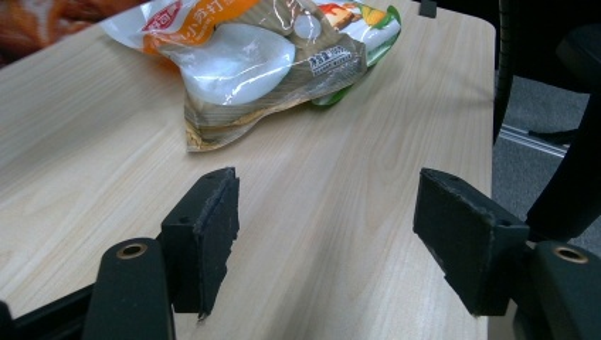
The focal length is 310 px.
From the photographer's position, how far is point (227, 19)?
249 millimetres

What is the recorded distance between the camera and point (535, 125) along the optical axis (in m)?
1.224

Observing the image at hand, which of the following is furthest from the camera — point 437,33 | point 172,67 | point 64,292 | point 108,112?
point 437,33

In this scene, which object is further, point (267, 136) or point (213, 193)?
point (267, 136)

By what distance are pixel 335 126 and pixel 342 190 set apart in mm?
60

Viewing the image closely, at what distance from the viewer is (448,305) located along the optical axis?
158mm

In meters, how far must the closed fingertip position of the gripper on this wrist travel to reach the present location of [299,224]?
0.075

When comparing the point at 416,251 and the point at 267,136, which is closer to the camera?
the point at 416,251

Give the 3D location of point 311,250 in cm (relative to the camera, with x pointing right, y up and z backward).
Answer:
(0.7, -4.5, -17.2)

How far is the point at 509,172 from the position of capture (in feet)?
3.457

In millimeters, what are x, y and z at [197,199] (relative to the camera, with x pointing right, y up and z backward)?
(-27, -8, -81)

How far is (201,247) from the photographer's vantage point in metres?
0.069

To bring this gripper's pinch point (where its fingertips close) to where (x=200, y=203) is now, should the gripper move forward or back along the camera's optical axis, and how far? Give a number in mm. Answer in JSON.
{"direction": "back", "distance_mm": 34}

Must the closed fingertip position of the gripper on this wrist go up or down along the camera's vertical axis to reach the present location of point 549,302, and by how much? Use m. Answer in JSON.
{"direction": "down", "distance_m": 0.017}

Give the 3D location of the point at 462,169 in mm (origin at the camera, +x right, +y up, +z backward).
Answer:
(118, 0, -220)

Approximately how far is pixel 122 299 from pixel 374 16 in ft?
0.899

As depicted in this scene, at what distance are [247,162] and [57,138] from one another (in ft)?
0.429

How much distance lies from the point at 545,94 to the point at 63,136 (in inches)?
68.83

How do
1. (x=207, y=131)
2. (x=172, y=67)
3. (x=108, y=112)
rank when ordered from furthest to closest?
1. (x=172, y=67)
2. (x=108, y=112)
3. (x=207, y=131)

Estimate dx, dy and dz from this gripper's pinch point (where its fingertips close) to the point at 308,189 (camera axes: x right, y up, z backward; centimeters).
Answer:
(-0.5, -0.6, -8.6)

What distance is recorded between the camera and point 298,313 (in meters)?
0.151

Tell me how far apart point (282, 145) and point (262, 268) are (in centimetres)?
9.1

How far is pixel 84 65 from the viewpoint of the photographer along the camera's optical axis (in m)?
0.258

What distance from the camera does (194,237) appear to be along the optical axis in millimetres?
68

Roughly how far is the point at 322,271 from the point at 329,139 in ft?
0.327

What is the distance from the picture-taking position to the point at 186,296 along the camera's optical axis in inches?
2.81

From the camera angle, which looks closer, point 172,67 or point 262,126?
point 262,126
